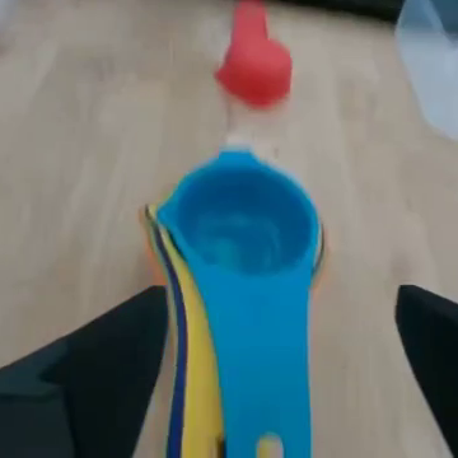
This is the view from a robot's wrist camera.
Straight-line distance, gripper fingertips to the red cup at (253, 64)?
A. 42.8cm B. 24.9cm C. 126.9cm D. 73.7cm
B
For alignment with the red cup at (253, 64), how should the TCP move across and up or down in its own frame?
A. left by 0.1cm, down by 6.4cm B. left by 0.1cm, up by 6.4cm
B
